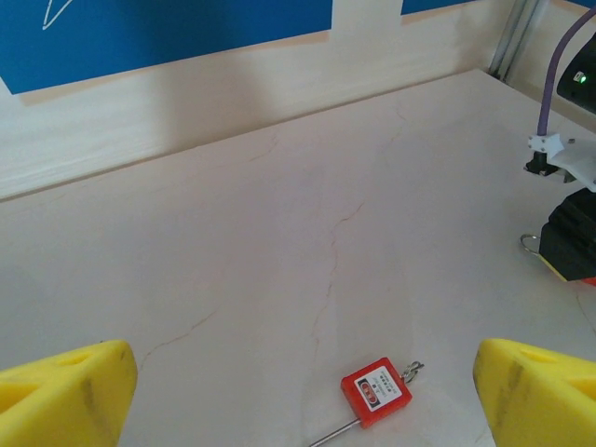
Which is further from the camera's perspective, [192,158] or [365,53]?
[365,53]

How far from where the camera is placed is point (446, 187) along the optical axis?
48.7cm

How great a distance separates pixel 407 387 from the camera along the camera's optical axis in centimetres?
29.7

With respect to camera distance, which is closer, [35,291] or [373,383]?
[373,383]

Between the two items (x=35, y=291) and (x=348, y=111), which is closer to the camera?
(x=35, y=291)

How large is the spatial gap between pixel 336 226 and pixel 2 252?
0.39 meters

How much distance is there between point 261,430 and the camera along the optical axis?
29.5 cm

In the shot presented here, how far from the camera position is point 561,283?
0.39 m

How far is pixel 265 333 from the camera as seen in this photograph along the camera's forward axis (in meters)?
0.35

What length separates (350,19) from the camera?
536mm

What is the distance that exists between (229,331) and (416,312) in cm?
18.6

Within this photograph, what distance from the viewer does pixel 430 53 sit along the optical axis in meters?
0.65

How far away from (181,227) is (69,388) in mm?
388

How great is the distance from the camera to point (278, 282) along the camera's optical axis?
1.280 feet

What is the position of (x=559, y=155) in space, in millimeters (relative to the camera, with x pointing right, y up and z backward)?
(245, 63, -341)

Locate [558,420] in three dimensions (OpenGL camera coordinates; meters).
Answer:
(0.047, -0.035, -0.065)

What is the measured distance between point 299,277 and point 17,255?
0.33m

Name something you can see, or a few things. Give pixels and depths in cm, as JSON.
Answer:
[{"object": "key", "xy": [375, 396], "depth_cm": 29.3}]
